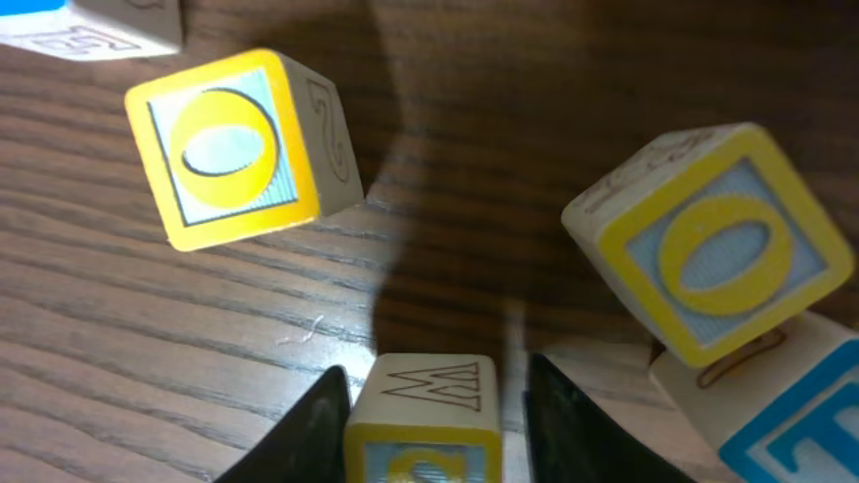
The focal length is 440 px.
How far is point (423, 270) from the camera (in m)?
0.105
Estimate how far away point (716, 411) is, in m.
0.077
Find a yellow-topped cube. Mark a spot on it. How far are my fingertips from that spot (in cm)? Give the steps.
Where the fingertips would meet: at (424, 399), depth ~ 9.5 cm
Yellow-topped cube: at (426, 436), depth ~ 7.6 cm
Ahead = object depth - fingertip depth = 7.6 - 9.5 = -1.9 cm
Right of the fingertips ~ 0.0 cm
Down from the fingertips ~ 0.0 cm
Straight-line distance = sqrt(ahead**2 + right**2 + down**2) = sqrt((-1.9)**2 + 0.0**2 + 0.0**2) = 1.9 cm
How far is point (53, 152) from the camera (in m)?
0.111
